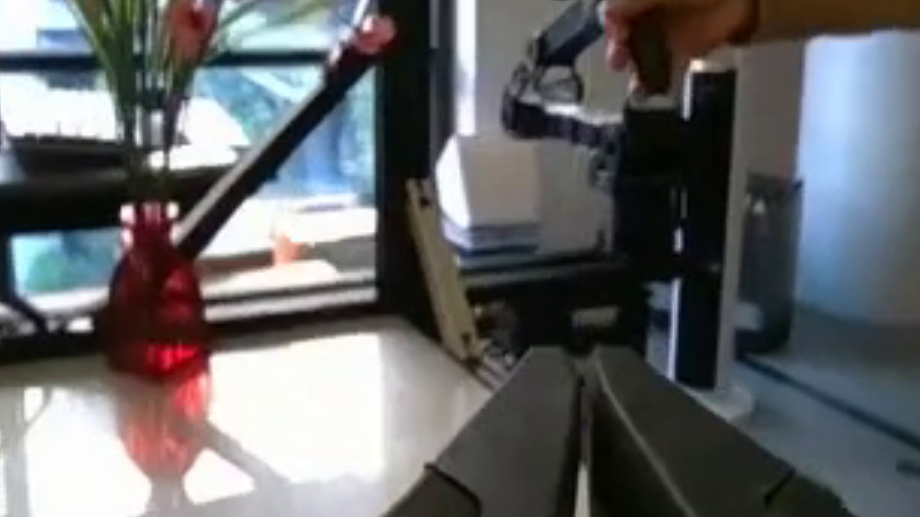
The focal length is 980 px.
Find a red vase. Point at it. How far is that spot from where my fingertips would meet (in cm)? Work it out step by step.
Where the fingertips would meet: pixel (584, 386), depth ≈ 11.0 cm
Red vase: pixel (158, 340), depth ≈ 67.7 cm
Ahead = object depth - fingertip depth = 67.7 - 11.0 = 56.7 cm
Right of the fingertips ≈ -24.2 cm
Down from the fingertips ≈ 6.7 cm
Straight-line distance = sqrt(ahead^2 + right^2 + down^2) = sqrt(56.7^2 + (-24.2)^2 + 6.7^2) = 62.0 cm
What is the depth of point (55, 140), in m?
1.042
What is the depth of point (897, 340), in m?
3.405
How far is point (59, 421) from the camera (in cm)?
59.4
